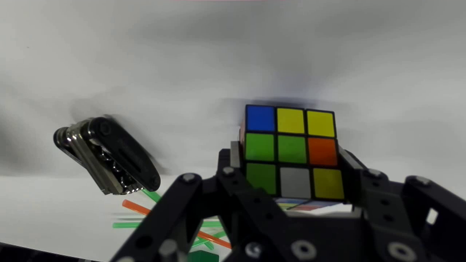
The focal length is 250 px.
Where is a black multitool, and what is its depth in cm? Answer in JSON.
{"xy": [122, 147], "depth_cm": 19.9}
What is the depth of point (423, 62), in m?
0.142
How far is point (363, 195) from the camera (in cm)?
10.2
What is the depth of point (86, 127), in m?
0.181
